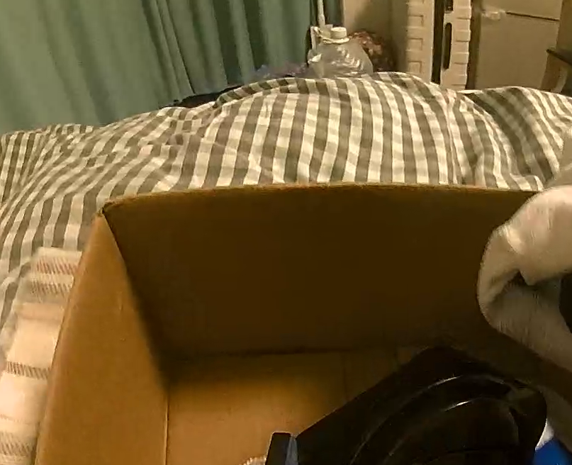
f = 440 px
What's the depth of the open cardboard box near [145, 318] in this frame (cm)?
About 17.7 centimetres from the camera.
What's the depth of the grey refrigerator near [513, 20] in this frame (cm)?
About 153.9 centimetres from the camera.
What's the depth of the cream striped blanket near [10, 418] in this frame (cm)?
About 16.3 centimetres from the camera.
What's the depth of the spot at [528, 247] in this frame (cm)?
About 8.6 centimetres from the camera.
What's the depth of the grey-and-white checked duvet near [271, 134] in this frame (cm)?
About 32.6 centimetres from the camera.
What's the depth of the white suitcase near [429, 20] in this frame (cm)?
About 156.4 centimetres from the camera.
